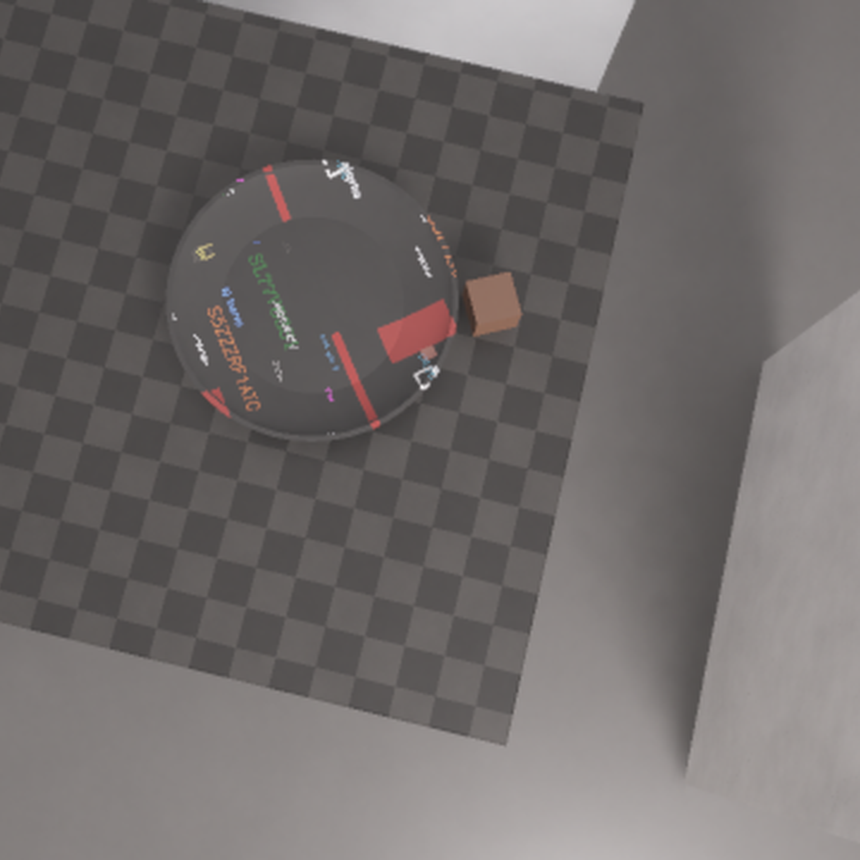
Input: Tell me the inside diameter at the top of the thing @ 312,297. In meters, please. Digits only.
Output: 0.211
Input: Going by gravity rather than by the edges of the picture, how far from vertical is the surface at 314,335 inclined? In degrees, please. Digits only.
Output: 90
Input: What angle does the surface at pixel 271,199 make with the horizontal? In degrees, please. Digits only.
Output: 23
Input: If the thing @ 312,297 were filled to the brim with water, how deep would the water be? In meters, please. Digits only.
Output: 0.017
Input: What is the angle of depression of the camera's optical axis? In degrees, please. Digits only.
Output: 79
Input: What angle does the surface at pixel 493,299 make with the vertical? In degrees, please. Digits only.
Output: 90
